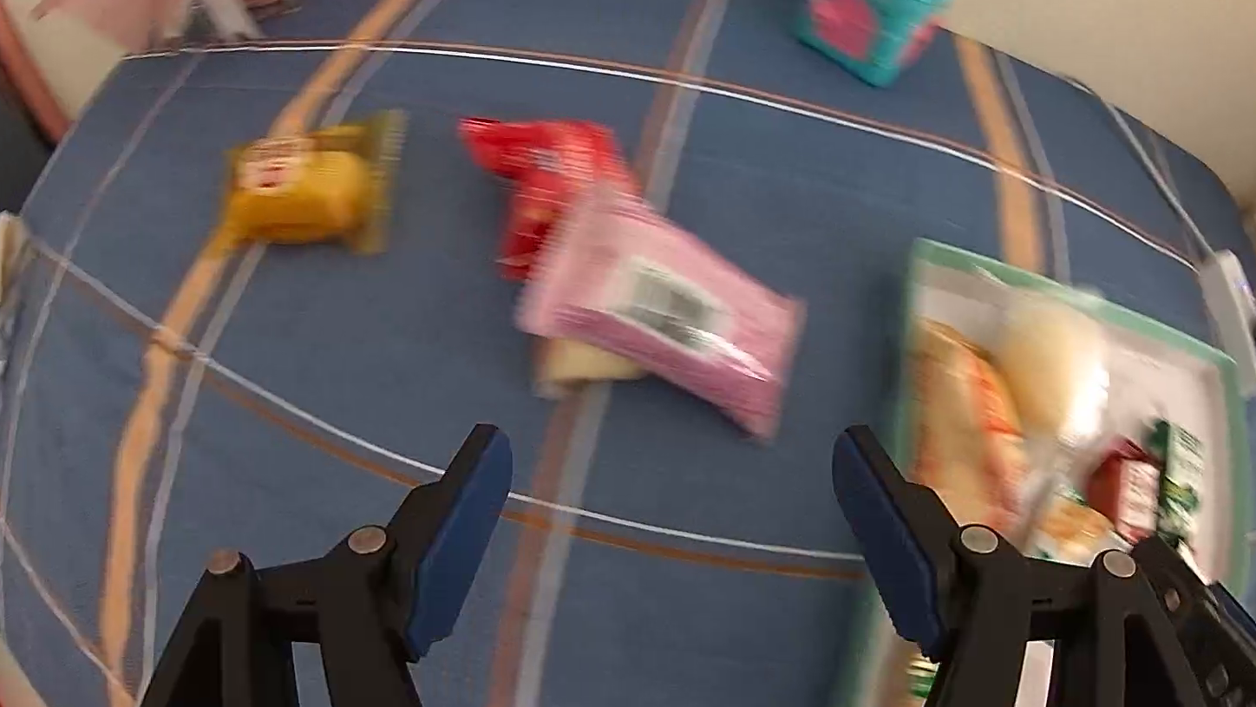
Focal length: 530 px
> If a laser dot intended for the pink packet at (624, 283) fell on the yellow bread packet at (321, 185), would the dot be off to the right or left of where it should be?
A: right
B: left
B
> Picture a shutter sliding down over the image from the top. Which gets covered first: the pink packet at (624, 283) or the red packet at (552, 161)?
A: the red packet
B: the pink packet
A
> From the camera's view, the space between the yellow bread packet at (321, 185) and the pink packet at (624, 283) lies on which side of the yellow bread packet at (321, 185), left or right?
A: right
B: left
A
